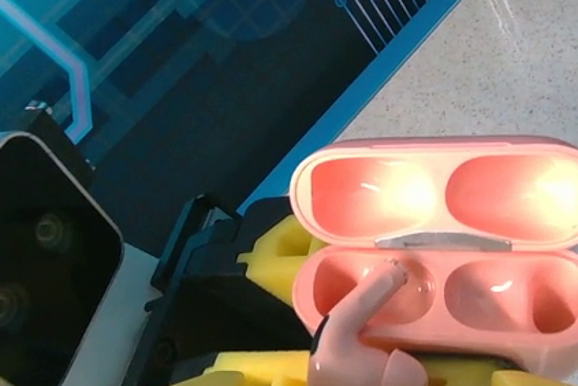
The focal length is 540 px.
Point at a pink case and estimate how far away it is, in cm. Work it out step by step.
Location: (528, 303)
Edges: (447, 350), (450, 138)
Size in the image = sqrt((450 - 447)^2 + (350 - 138)^2) = 212 px
Actual size ≈ 3.9 cm
Distance = focal length * actual size / size in the image = 540 * 3.9 / 212 = 9.9 cm
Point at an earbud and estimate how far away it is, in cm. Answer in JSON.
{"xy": [361, 383], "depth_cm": 9.3}
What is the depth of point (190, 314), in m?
0.140
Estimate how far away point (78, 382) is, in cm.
12.8
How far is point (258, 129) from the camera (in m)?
0.704
